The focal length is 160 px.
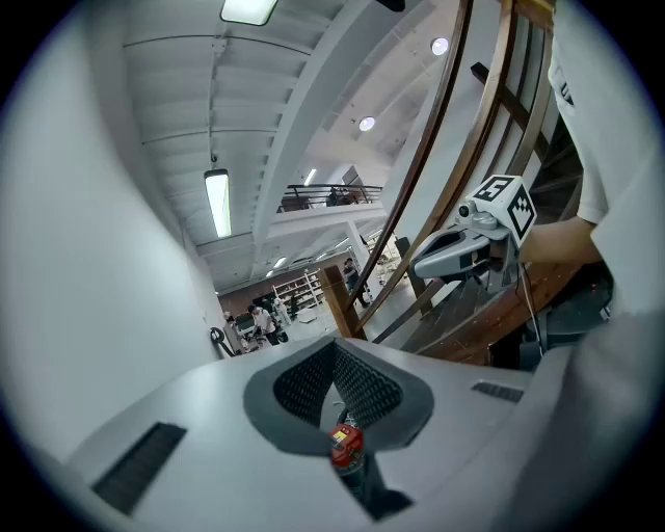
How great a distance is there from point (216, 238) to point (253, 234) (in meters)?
0.709

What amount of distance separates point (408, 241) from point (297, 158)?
185.4cm

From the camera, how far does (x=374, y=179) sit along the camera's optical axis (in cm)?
566.4

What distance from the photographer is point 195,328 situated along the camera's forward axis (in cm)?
110.7

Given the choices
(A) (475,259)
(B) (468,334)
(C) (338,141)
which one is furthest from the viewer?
(C) (338,141)

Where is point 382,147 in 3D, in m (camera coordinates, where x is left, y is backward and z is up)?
(-1.853, -4.862, 4.306)

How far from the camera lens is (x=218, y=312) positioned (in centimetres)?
259.1

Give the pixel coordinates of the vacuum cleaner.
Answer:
(347, 446)

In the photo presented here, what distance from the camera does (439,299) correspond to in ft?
6.739

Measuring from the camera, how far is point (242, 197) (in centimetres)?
183.5

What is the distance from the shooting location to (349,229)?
13.911ft

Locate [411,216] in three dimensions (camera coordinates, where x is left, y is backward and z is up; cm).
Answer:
(-113.6, -205.5, 66.8)

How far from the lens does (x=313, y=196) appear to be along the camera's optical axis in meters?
4.150

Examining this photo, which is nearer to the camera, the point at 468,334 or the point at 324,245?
the point at 468,334

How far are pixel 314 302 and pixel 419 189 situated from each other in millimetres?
4717

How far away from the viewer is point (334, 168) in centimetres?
486.8

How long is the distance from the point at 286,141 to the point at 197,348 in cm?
188.9

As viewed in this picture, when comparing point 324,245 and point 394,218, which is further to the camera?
point 324,245
